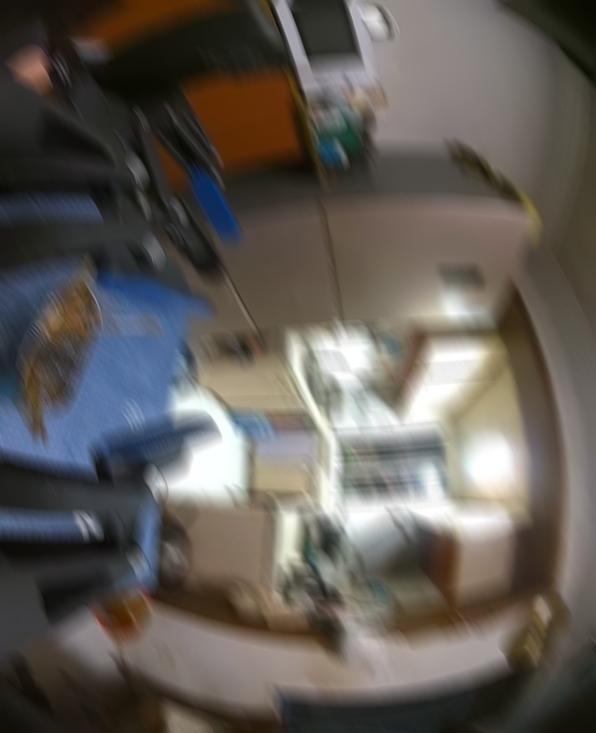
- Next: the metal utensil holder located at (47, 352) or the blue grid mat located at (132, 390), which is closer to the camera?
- The metal utensil holder is nearer.
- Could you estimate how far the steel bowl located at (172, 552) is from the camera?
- Looks like 1.13 meters.
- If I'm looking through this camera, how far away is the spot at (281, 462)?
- About 2.75 meters from the camera.
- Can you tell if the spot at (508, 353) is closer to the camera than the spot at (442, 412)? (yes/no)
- Yes
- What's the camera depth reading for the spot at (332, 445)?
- Roughly 3.23 meters.
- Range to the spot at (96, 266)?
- The spot at (96, 266) sits about 0.06 meters away.
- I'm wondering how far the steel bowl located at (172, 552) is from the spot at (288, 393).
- Best guess: 1.31 meters.
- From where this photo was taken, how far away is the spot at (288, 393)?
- It's 2.01 meters away.
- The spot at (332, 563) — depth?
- Around 1.82 meters.
